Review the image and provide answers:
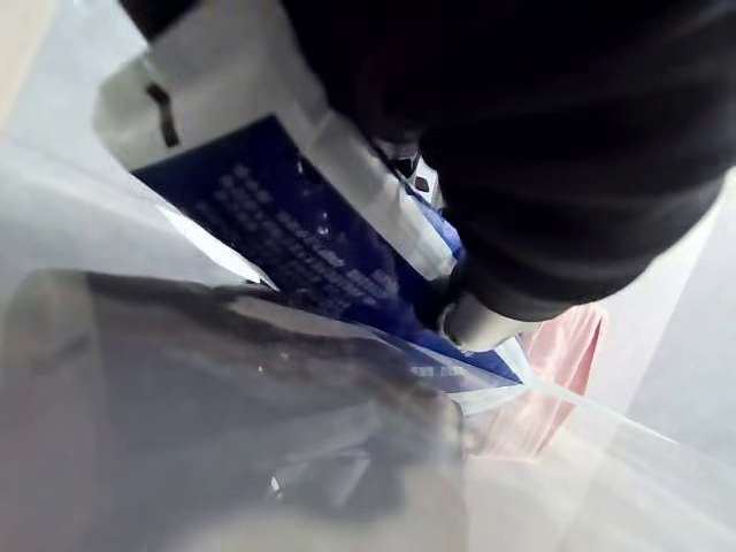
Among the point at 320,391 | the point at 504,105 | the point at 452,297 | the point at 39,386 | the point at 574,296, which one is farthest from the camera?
the point at 320,391

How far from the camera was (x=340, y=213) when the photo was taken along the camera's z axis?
6.8 centimetres

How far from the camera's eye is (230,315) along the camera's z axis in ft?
0.581

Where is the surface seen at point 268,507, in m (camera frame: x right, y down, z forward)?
(-0.036, 0.072, 0.115)

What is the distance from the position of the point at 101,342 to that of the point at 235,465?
0.239 ft

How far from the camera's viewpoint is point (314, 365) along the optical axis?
0.180 m

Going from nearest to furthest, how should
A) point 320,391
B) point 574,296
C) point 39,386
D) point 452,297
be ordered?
point 574,296
point 452,297
point 39,386
point 320,391

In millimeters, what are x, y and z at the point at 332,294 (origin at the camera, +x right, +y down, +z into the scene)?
(-11, 1, 88)

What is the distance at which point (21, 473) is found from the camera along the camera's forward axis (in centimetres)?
9.6

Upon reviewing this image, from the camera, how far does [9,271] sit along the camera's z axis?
0.141 meters

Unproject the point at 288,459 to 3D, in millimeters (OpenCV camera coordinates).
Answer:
(-34, 65, 134)

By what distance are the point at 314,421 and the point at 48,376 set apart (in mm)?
100

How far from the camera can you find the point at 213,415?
132 millimetres

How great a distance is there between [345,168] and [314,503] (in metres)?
0.118

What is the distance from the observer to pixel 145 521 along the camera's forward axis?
0.094 meters

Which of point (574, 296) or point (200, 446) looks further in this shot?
point (200, 446)

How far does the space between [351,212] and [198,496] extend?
0.101m

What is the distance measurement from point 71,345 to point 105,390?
24 mm

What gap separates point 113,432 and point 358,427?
3.84 inches

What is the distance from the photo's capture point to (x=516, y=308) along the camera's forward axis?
0.225 feet

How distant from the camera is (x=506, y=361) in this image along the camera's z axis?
13.5 cm

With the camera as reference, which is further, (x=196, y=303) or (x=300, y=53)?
(x=196, y=303)

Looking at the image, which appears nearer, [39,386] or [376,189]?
[376,189]
